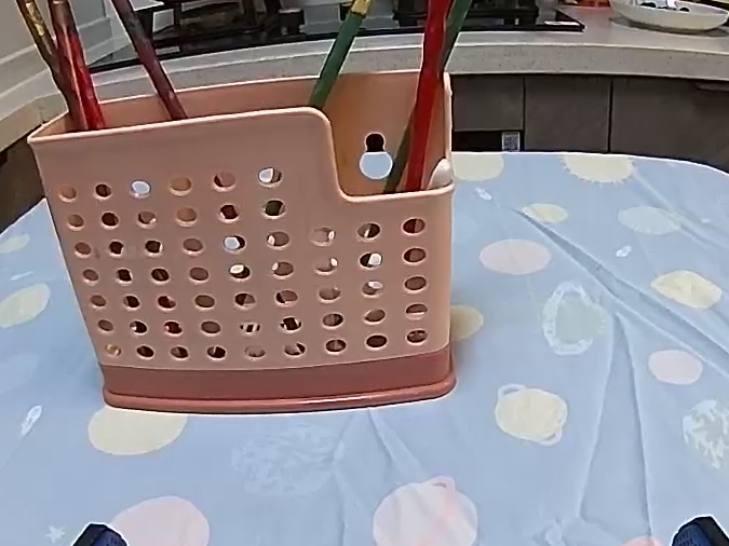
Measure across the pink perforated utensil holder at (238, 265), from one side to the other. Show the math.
Actual span ≈ 15.8 cm
Edge pixels: (233, 84), (264, 411)
Apparent span = √((264 − 233)² + (411 − 84)²) = 328 px
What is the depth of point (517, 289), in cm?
39.8
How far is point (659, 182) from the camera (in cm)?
52.8
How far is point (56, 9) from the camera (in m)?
0.270
